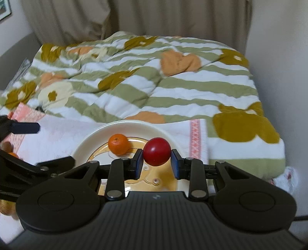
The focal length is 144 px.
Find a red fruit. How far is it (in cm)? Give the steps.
Position in the image: (157, 151)
Edges: (146, 162), (167, 141)
Apparent size = √((167 − 146)² + (162 − 141)²) = 30 px
Real size ≈ 3.0 cm
Distance from the camera = focal length × real size ÷ apparent size = 144 × 3.0 ÷ 30 = 14.4 cm
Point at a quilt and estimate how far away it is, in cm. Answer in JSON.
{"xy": [154, 86], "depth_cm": 63.2}
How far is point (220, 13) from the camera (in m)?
0.846
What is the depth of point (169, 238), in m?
0.033
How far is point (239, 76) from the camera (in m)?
0.602
